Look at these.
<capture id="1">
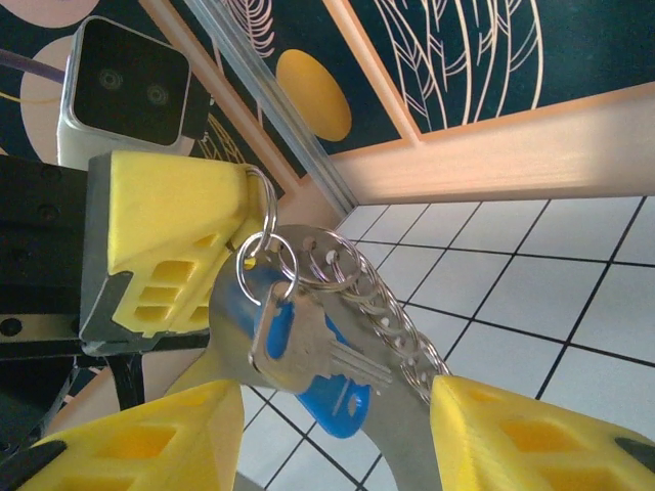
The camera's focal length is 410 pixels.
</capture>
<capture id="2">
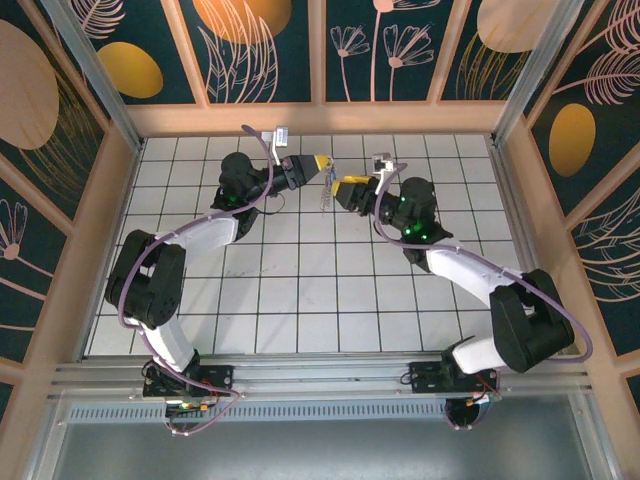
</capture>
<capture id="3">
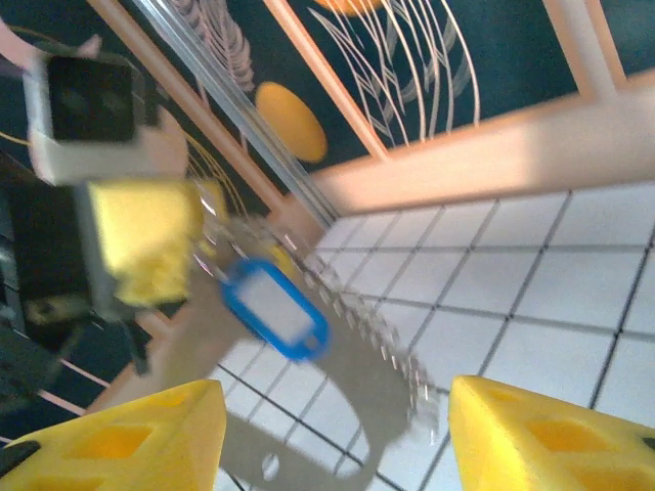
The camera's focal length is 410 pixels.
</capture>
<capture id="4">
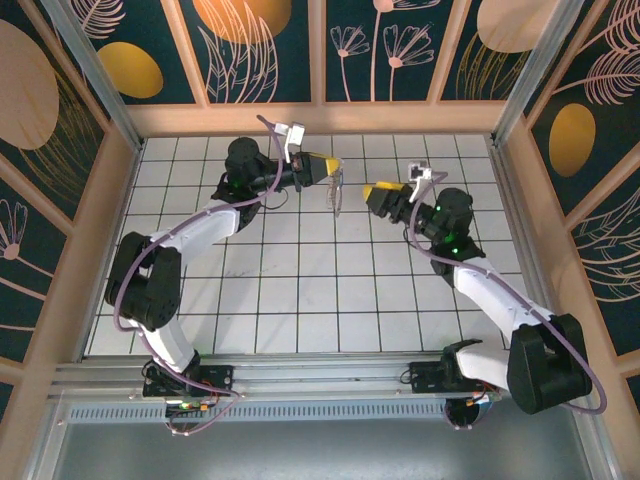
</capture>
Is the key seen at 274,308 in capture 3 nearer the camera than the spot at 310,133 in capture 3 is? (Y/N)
Y
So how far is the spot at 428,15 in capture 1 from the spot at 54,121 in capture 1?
55.3 cm
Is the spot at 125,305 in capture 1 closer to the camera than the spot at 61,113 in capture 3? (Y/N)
Y
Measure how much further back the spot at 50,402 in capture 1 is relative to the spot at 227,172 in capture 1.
11.0 cm
